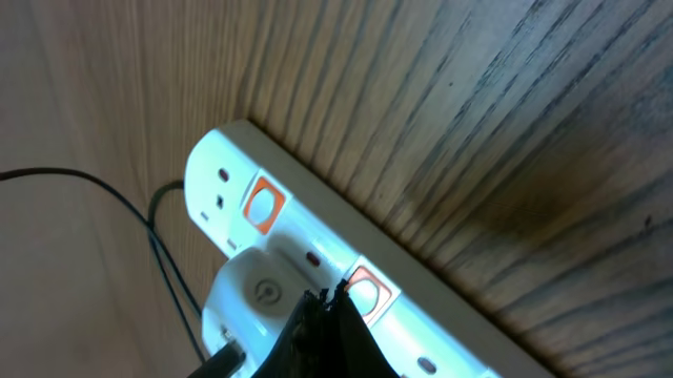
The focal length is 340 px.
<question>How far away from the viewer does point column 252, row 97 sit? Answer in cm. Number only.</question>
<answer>15.7</answer>
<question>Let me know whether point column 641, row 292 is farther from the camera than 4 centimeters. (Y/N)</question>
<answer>Y</answer>
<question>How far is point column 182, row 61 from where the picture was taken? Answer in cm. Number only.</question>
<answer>18.4</answer>
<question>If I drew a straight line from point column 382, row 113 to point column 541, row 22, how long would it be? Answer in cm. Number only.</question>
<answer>5.1</answer>
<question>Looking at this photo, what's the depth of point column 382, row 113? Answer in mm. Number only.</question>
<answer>118</answer>
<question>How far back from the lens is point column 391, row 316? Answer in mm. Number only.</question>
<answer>123</answer>
